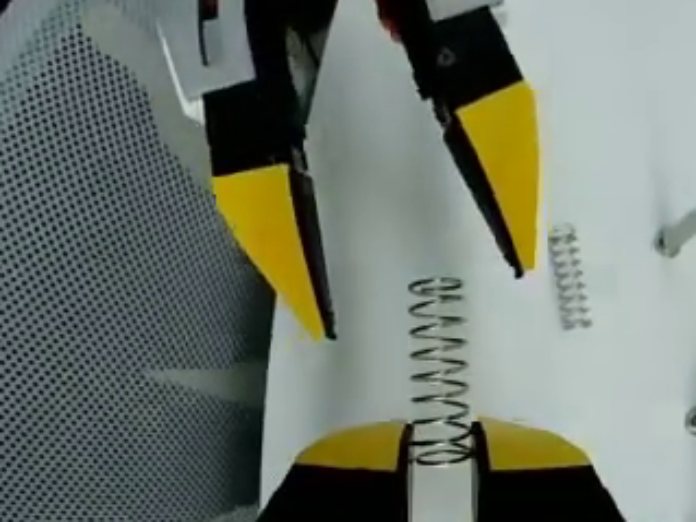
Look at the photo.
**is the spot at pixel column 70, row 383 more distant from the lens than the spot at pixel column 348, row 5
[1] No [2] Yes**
[1]

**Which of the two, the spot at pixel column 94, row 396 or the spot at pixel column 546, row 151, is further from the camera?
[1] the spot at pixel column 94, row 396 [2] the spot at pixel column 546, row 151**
[2]

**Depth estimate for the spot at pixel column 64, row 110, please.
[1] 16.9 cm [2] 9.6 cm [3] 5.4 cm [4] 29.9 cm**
[1]

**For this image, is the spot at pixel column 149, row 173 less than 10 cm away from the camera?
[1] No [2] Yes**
[1]

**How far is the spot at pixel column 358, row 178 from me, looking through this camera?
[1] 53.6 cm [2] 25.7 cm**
[2]

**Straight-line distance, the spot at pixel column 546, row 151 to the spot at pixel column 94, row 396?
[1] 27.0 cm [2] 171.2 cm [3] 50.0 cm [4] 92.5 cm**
[1]

